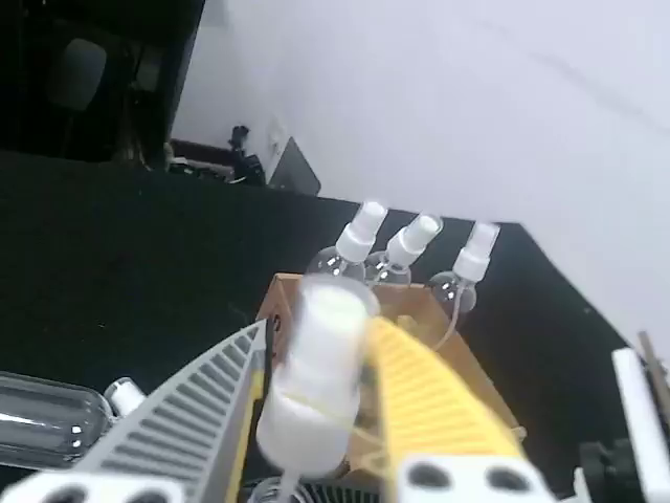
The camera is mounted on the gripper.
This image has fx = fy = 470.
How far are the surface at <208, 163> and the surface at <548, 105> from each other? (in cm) 132.0cm.
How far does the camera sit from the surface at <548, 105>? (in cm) 75.3cm.
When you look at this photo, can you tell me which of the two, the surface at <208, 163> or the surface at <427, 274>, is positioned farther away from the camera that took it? The surface at <208, 163>.
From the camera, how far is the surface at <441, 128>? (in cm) 94.6cm.
